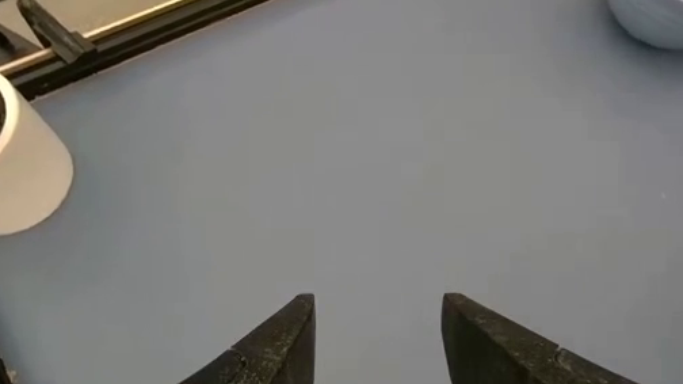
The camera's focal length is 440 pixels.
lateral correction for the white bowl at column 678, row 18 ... right
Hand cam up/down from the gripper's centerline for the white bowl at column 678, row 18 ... up
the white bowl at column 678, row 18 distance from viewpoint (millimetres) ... 379
